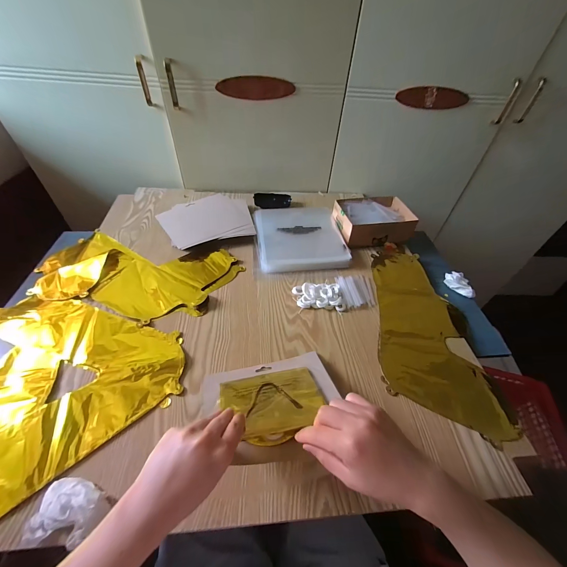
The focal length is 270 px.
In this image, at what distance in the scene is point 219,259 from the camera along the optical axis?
2.076 ft

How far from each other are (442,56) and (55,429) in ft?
3.855

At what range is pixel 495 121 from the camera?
2.493 ft

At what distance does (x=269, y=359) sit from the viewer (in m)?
0.474

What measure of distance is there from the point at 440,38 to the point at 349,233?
23.05 inches

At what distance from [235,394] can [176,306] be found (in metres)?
0.239

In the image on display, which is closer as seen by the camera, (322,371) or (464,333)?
(322,371)

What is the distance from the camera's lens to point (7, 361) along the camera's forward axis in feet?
1.455

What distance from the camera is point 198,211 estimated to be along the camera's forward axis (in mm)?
727

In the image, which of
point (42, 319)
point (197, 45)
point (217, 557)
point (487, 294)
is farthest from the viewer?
point (487, 294)

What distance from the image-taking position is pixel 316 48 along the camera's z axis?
25.57 inches

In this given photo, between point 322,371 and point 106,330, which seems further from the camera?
point 106,330

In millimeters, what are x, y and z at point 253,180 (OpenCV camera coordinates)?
(-100, -337, 879)

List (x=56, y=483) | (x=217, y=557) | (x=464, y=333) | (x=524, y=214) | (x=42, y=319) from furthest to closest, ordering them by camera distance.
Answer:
1. (x=524, y=214)
2. (x=464, y=333)
3. (x=42, y=319)
4. (x=217, y=557)
5. (x=56, y=483)

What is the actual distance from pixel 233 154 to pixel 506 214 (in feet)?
3.638

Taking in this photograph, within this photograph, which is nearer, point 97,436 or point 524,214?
point 97,436

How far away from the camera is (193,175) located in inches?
32.13

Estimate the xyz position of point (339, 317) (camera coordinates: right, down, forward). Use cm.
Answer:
(11.5, 6.9, 54.7)

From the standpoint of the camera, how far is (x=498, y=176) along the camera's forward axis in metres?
1.073

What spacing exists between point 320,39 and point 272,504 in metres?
0.920

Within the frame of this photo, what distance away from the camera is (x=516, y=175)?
0.998 meters

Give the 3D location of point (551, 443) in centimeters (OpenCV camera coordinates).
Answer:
(73.8, 44.0, 73.6)

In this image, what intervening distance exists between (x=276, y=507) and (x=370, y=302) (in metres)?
0.392
